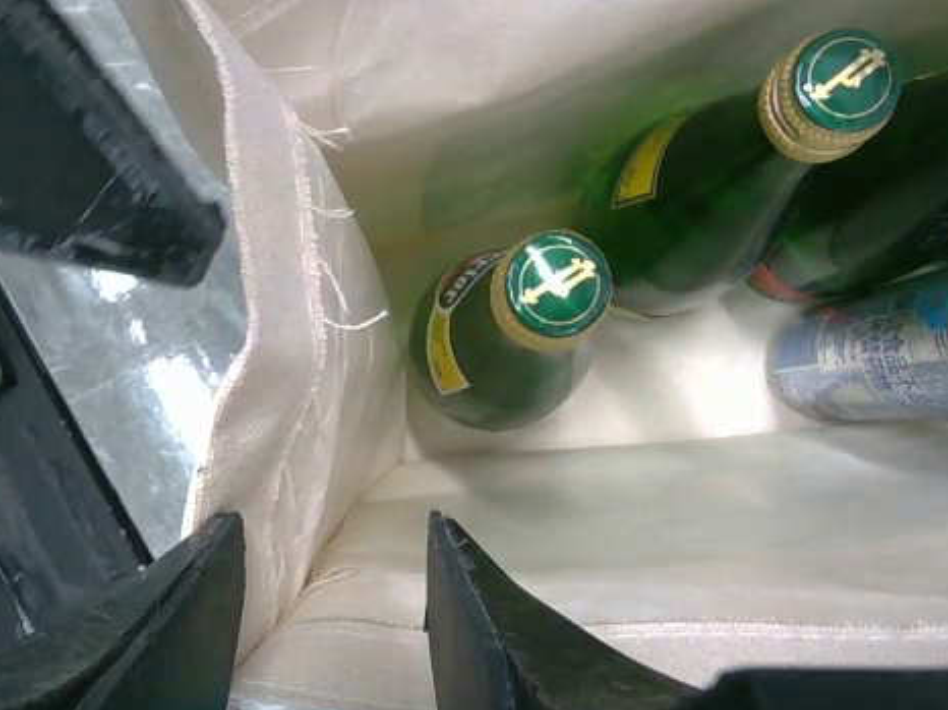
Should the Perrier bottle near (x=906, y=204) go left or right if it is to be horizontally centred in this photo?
left
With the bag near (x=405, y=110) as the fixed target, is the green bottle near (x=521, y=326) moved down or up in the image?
up
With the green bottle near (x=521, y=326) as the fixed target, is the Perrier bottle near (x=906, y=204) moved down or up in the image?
down
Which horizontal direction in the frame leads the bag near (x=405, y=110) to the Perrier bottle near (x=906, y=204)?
right
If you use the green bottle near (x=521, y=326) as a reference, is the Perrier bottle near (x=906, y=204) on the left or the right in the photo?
right
